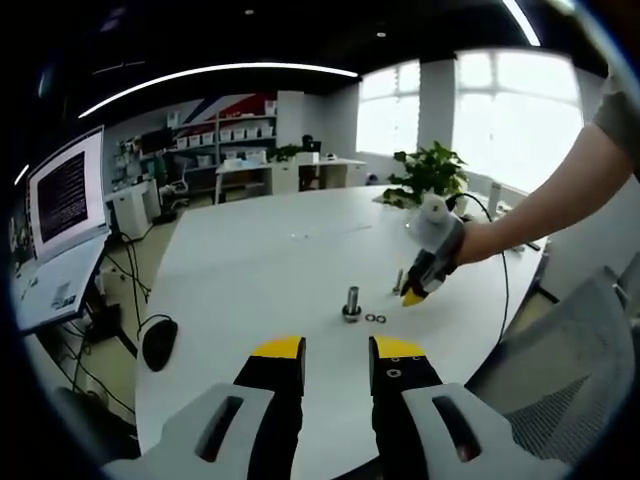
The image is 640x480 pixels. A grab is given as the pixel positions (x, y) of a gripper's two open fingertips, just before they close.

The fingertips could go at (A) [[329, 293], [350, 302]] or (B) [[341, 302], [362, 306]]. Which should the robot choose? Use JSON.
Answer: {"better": "B", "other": "finger_hits_object"}

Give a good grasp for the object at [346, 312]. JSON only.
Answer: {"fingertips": [[339, 302], [365, 303]]}

